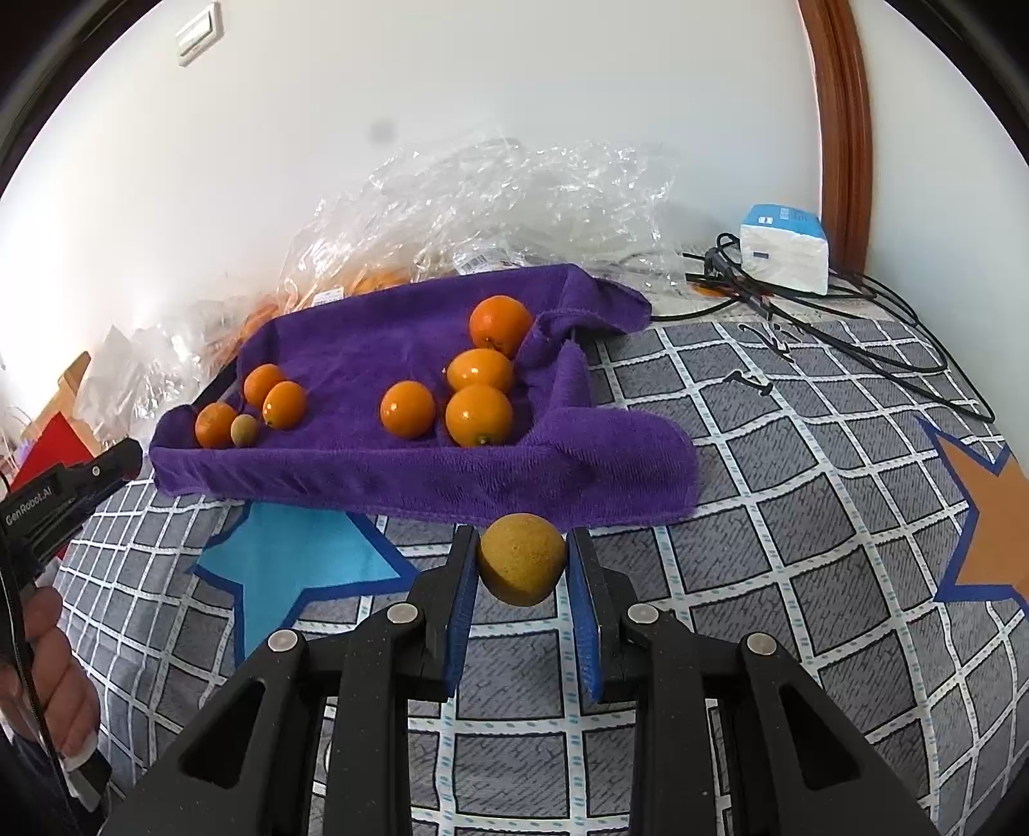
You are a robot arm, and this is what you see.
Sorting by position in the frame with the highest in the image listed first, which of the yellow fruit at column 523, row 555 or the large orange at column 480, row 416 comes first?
The large orange.

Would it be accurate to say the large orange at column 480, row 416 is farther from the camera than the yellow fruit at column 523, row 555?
Yes.

